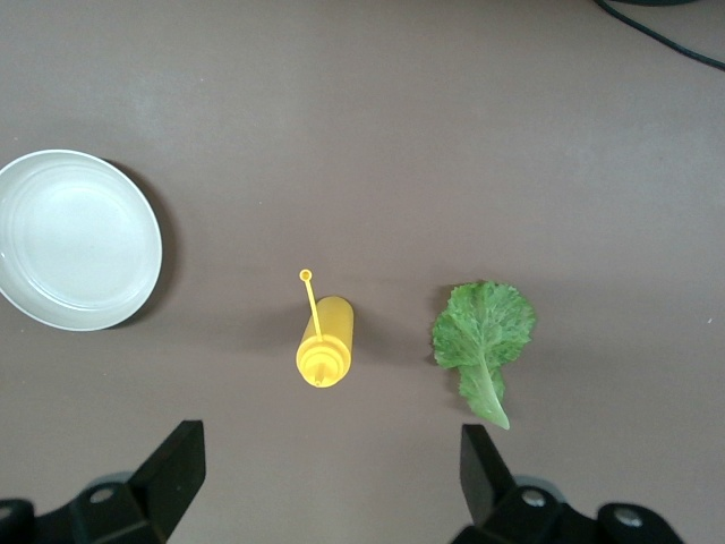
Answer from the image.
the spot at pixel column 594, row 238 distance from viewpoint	50.0 cm
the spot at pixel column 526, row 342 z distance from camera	51.3 cm
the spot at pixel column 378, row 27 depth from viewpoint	45.4 cm
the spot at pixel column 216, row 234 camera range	49.7 cm
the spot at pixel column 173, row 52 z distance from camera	45.8 cm
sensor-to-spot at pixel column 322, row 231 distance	49.7 cm
